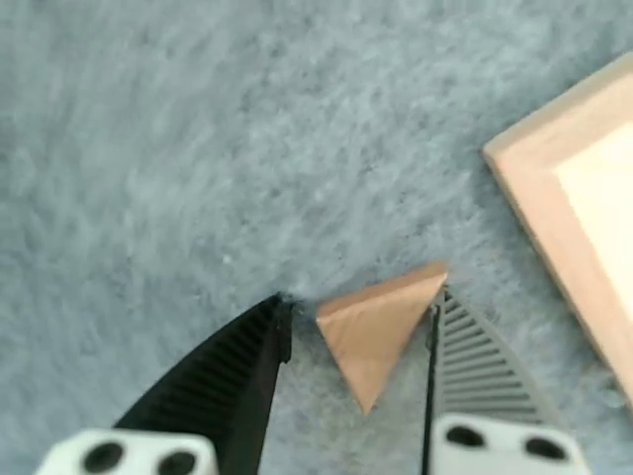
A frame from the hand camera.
Compute the depth of the small plain-wood triangle at x=379, y=327 in camera coordinates. Use centimetres. A rough figure will do. Say it as you would aloud. eleven centimetres
Length of the straight line joining the point at x=186, y=427 and the small plain-wood triangle at x=379, y=327 in centimetres? A rough figure will do. Say it as you would aloud. five centimetres
Of the point at x=535, y=433 and the point at x=475, y=284, is the latter farther from the camera? Yes or no? yes
Estimate, in the real 3D scene, the distance from the point at x=352, y=280 to the point at x=475, y=284. Use centimetres. A rough figure will do. Say it as you would aloud. three centimetres
Quick one: depth of the point at x=352, y=280 in centimetres? A rough figure will do. Say it as you would aloud. eleven centimetres
